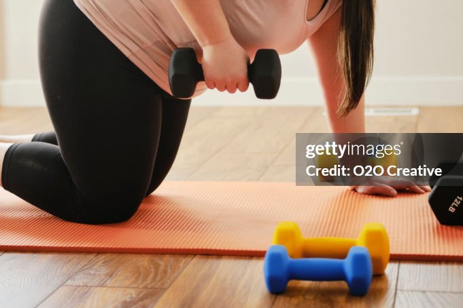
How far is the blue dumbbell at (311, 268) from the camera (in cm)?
107.4
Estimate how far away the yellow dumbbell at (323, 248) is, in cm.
116.4
